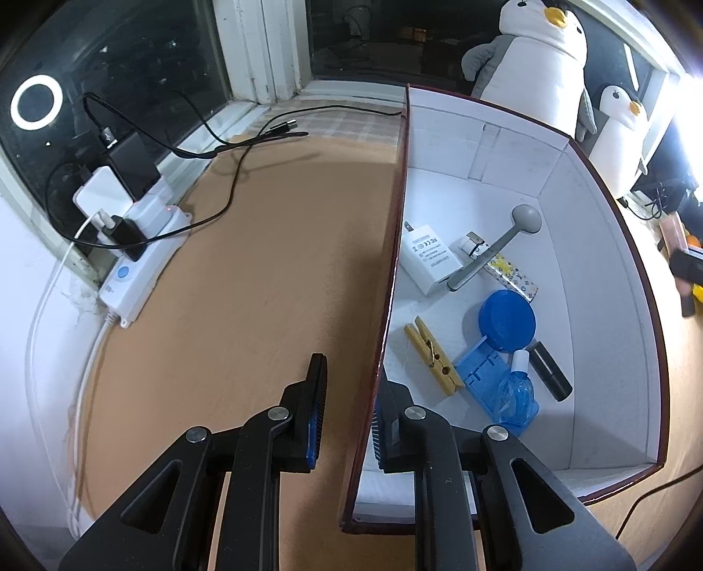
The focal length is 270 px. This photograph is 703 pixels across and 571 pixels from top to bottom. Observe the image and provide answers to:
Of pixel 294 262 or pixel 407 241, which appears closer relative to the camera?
pixel 407 241

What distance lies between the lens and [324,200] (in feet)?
0.843

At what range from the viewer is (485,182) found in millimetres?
271

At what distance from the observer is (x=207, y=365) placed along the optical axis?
180 mm

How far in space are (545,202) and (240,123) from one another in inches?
17.88

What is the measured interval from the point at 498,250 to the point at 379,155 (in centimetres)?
18.0

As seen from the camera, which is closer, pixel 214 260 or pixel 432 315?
pixel 432 315

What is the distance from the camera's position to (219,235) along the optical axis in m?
0.240

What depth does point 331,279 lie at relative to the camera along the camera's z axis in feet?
0.702

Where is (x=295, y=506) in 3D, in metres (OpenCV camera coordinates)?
(-0.033, 0.140, 0.134)

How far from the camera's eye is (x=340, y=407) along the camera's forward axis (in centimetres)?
16.8

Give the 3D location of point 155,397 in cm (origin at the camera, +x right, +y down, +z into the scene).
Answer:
(-15.4, 8.4, 16.6)

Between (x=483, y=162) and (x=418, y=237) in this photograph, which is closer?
(x=418, y=237)

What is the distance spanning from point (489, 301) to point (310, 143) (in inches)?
11.12

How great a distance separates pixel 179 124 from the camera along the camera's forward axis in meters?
0.277

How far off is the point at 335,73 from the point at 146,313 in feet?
1.636

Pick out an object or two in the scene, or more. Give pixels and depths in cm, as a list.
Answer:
- wooden clothespin (433, 352): 17.2 cm
- blue lid (508, 321): 17.8 cm
- white power strip (141, 264): 19.6 cm
- black tube (549, 365): 15.9 cm
- white charger (429, 257): 19.3 cm
- grey spoon (492, 251): 21.0 cm

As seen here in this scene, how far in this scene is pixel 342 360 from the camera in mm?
183
